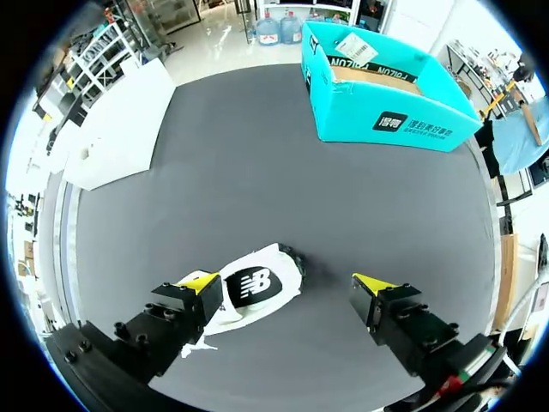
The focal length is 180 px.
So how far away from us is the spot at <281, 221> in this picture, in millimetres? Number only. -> 302
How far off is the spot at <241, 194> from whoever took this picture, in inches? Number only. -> 12.3
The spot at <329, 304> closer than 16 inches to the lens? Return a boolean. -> True
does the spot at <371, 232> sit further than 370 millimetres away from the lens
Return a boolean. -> False
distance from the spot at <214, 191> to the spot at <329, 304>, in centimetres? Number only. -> 28.8
